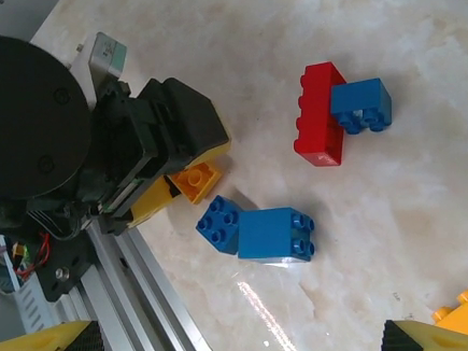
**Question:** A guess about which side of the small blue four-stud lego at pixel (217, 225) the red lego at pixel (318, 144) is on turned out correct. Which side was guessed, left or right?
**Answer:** Right.

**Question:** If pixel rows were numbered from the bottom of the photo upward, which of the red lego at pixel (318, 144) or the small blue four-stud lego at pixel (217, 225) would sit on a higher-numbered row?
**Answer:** The red lego.

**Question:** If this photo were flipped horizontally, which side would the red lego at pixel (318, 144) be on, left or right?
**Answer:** Left.

